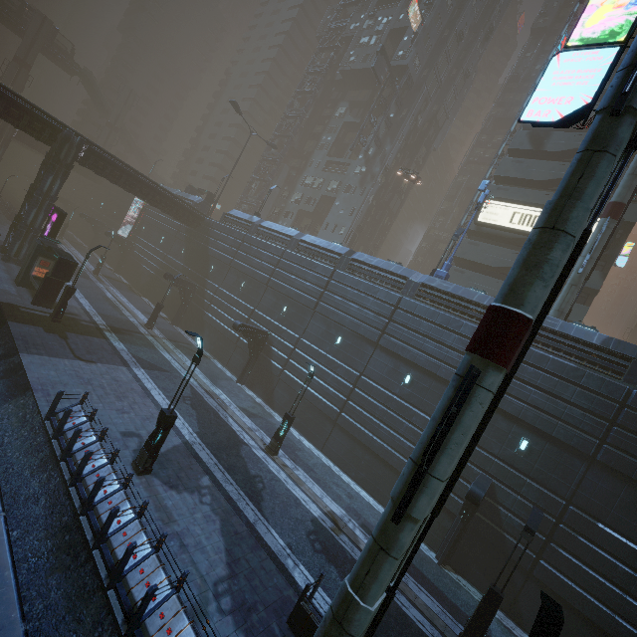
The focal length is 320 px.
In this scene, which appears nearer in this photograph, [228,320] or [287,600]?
[287,600]

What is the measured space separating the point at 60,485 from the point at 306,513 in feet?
31.3

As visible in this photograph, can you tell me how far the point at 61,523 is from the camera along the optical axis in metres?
9.16

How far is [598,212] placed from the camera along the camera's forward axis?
683cm

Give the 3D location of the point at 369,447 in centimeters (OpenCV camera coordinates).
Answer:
(319, 803, 1984)

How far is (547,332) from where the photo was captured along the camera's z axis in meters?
16.9

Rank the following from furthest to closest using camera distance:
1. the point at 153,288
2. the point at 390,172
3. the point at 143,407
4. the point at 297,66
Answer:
the point at 297,66, the point at 390,172, the point at 153,288, the point at 143,407

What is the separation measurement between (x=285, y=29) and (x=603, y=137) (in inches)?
3211

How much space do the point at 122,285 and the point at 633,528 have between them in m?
47.4

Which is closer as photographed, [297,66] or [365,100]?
[365,100]

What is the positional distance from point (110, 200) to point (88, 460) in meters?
56.4

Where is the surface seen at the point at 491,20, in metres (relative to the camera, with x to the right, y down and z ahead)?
(26.21, -45.25, 48.34)

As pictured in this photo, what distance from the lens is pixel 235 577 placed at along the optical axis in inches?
385

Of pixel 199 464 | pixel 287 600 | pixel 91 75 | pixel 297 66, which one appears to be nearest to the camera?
pixel 287 600

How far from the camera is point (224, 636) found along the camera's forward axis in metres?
8.09

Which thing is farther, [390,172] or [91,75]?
[91,75]

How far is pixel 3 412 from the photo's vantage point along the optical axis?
12469mm

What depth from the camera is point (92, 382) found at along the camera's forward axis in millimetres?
15922

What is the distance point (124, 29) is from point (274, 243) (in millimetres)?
84377

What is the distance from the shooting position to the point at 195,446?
1518 centimetres

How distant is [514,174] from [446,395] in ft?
109

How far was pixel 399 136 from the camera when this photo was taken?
4294 cm

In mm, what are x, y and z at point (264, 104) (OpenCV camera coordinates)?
(-11336, -44826, 66562)
